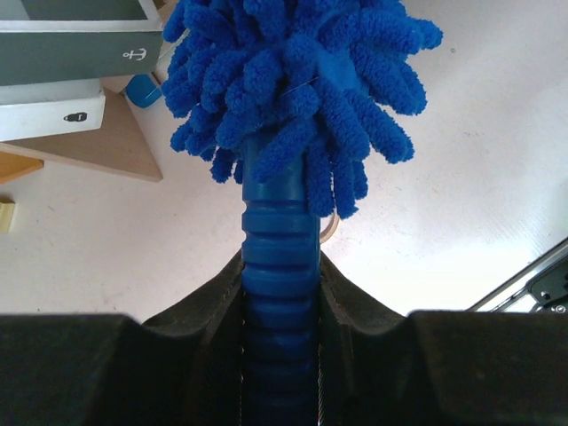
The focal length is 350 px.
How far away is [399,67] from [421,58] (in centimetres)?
39.2

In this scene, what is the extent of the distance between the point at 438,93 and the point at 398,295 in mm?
257

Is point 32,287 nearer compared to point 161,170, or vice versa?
point 161,170

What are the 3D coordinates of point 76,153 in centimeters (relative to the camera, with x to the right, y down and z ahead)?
(-21.9, -6.3, 36.4)

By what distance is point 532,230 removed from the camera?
0.402 meters

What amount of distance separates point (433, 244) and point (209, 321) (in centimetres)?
40.6

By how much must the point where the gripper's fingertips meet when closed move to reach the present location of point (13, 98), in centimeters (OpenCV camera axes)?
(-14.9, -8.2, 4.3)

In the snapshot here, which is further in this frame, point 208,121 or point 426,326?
point 208,121

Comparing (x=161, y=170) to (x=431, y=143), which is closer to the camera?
(x=431, y=143)

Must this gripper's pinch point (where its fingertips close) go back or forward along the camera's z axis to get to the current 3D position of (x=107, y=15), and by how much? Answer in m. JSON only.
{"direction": "forward", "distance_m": 0.045}

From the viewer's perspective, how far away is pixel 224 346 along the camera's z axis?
0.079 meters

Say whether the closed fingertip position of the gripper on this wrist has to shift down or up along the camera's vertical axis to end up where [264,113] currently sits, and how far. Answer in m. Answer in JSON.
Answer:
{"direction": "up", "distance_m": 0.046}

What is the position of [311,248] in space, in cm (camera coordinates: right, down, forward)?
(0.8, 1.1, 10.8)

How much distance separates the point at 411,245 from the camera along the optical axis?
43.3 cm

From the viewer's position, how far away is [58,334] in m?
0.033

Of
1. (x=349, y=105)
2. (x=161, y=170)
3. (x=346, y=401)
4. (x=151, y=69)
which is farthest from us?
(x=161, y=170)

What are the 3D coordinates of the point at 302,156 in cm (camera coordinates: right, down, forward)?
(0.5, -1.7, 10.5)

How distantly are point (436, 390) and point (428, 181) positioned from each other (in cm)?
43.2

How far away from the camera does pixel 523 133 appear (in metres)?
0.407

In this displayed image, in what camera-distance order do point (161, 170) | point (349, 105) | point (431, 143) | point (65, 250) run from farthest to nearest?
1. point (65, 250)
2. point (161, 170)
3. point (431, 143)
4. point (349, 105)

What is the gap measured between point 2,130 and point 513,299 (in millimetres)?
504

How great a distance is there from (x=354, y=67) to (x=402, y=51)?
13 mm

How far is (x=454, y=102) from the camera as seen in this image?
42.5cm

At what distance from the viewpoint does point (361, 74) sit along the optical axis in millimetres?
100

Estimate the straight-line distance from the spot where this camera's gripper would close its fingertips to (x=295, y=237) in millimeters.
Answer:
44

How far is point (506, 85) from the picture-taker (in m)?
0.412

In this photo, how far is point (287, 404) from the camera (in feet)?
0.340
